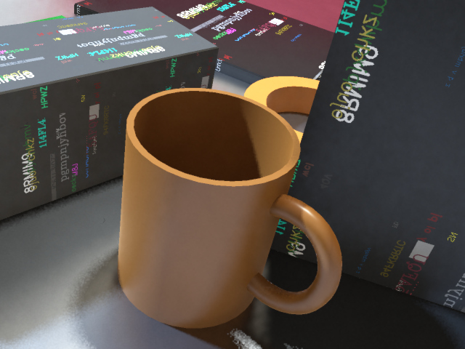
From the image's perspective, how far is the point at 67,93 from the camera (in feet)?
0.845

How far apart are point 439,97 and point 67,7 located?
0.419 metres

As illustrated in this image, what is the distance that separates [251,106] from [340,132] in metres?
0.044

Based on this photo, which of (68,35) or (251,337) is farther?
(68,35)

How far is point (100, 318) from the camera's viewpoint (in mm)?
236

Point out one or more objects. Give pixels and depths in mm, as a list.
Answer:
- mug (208, 224): 200 mm

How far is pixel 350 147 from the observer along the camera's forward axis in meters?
0.243

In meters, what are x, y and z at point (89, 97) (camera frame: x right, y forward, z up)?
(-0.076, 0.268, 0.041)

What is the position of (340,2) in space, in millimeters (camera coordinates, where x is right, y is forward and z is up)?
(150, 705, 239)

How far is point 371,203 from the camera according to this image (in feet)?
0.842

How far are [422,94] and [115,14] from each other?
0.205 metres

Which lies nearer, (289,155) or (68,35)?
(289,155)

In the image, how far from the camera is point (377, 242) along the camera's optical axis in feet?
0.883

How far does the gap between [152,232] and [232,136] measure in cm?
7.2

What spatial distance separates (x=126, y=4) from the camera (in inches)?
20.72

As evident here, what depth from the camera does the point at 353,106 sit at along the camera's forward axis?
0.758 ft

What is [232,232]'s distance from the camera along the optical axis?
0.206 metres

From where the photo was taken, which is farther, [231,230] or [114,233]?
[114,233]
